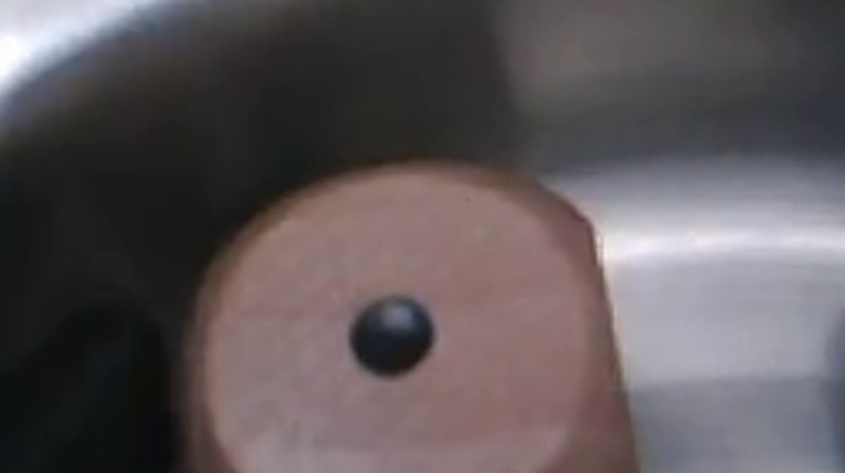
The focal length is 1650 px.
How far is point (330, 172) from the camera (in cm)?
12.6
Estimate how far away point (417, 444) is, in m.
0.108
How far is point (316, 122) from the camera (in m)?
0.122
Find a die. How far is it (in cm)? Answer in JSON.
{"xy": [407, 424], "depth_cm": 10.9}
